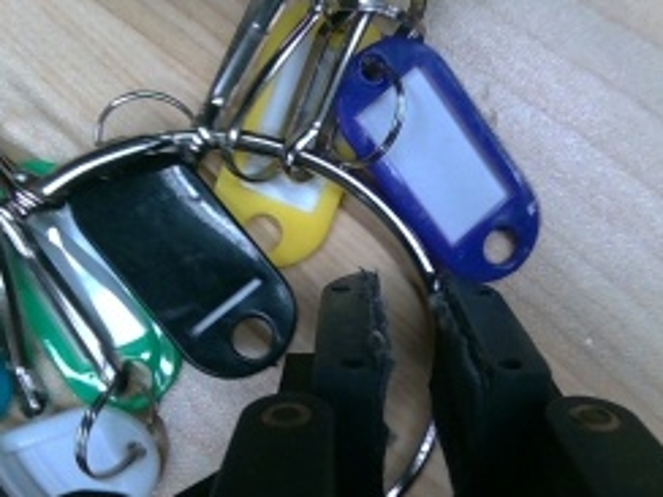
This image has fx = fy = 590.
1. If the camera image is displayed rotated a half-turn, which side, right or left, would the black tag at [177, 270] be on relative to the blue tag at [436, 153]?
right
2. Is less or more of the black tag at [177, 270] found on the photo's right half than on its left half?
less
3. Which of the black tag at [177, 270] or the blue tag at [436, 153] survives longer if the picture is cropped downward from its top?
the black tag
